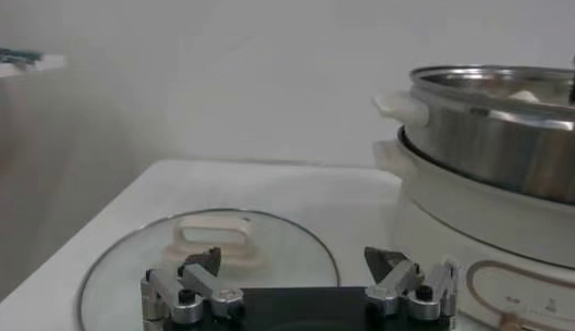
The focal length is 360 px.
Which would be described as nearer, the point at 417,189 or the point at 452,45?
the point at 417,189

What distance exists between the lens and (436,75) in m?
0.462

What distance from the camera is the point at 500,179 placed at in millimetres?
299

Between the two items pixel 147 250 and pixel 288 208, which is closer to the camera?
pixel 147 250

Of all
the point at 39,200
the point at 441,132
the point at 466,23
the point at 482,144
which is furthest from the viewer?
the point at 39,200

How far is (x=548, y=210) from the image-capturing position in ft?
0.932

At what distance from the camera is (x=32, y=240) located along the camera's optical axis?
2.871 feet

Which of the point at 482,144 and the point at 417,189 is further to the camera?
the point at 417,189

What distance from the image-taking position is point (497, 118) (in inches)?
11.44

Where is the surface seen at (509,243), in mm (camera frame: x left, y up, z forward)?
(-188, -66, 310)

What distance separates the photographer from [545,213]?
286mm

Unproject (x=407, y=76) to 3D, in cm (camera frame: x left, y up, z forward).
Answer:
(-21.8, 16.0, 66.3)

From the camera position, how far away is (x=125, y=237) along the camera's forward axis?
0.465 meters

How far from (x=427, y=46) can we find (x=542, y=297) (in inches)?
18.28

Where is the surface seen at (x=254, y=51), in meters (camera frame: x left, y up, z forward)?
(0.062, 0.210, 0.665)

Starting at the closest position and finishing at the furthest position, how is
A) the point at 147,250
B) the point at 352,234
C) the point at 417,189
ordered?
the point at 417,189, the point at 147,250, the point at 352,234

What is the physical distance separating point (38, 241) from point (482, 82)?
101.8 centimetres

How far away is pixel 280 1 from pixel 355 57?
6.48 inches

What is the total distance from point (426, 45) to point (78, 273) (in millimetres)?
635

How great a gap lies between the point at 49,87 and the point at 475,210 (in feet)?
2.591

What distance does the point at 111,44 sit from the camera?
2.218 feet

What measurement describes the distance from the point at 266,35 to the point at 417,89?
0.369 metres

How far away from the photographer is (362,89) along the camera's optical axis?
2.228 ft
